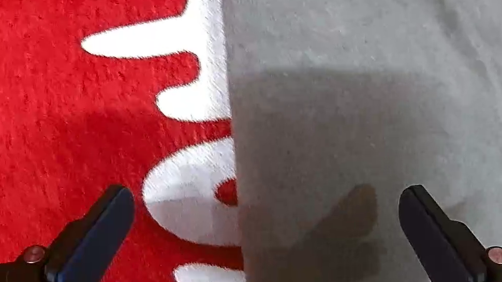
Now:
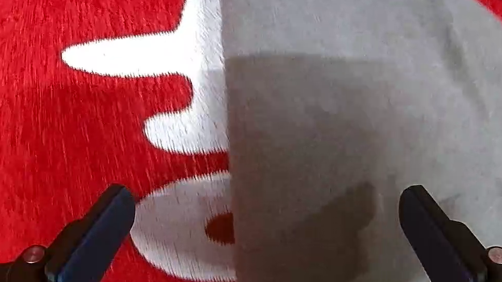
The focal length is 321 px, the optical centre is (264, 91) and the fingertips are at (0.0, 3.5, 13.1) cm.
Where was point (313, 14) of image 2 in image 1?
out of view
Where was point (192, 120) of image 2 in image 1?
[200, 91]
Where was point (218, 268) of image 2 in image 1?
[229, 233]
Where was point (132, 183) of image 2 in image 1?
[146, 153]
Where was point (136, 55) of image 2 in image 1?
[148, 38]
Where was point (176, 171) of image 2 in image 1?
[186, 138]
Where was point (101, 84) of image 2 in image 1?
[118, 65]
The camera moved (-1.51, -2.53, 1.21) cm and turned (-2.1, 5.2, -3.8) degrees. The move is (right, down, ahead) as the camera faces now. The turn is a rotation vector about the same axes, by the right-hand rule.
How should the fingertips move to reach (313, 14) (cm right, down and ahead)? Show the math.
In image 1: out of view, so can't triangulate
Estimated depth ≈ 15.5 cm
Right of the camera = (x − centre x) × depth / focal length = (313 − 264) × 15.5 / 321 = 2.4 cm
Down from the camera = (y − centre y) × depth / focal length = (14 − 91) × 15.5 / 321 = -3.7 cm
Offset = (right, down, depth) − fingertips = (2.4, -3.7, 15.5) − (0.0, 3.5, 13.1) = (2.4, -7.2, 2.4) cm
Between the fingers? no
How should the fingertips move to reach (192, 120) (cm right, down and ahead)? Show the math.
In image 1: (200, 91)
Lens distortion: small
Corrected for the turn = (200, 91) rotated by (2.1, -5.2, 3.8) degrees = (170, 74)
Disparity in y = 74 − 120 = -46 px
Pixels from centre = 74 − 91 = -17 px
Depth = (focal length × move down − pixels from centre × move ahead) / disparity = (321 × (-2.53) − (-17) × 1.21) / (-46) = (-812.13 − (-20.57)) / (-46) = -791.56 / (-46) = 17.2 cm
Right of the camera = (x − centre x) × depth / focal length = (192 − 264) × 17.2 / 321 = -3.9 cm
Down from the camera = (y − centre y) × depth / focal length = (120 − 91) × 17.2 / 321 = 1.6 cm
Offset = (right, down, depth) − fingertips = (-3.9, 1.6, 17.2) − (0.0, 3.5, 13.1) = (-3.9, -1.9, 4.1) cm
Between the fingers? no
